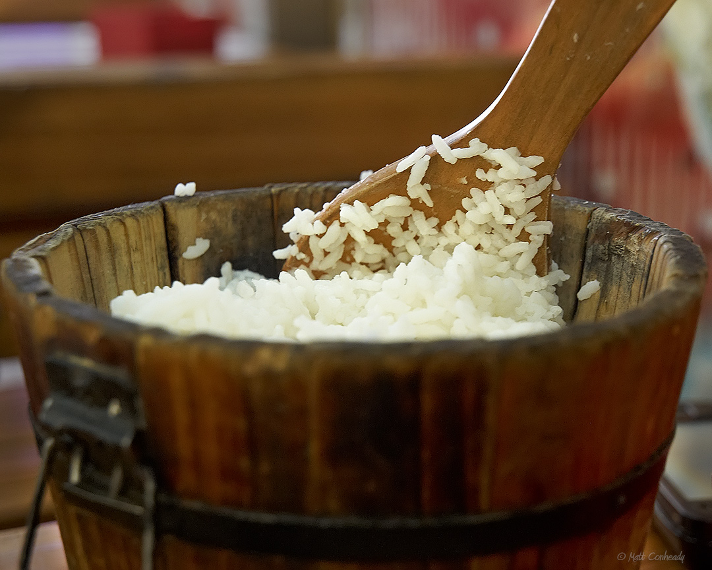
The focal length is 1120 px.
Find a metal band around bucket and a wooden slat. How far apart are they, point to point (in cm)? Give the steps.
Metal band around bucket: pixel (130, 492), depth ≈ 24.3 cm
Wooden slat: pixel (569, 246), depth ≈ 32.5 cm
Difference across the image ≈ 12.5 cm
Depth difference = 32.5 - 24.3 = 8.2 cm
Straight-line distance = √(difference across the image² + depth difference²) = √(12.5² + 8.2²) = 14.9 cm
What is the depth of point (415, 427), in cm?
23.0
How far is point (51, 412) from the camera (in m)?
0.246
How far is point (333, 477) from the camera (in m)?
0.233
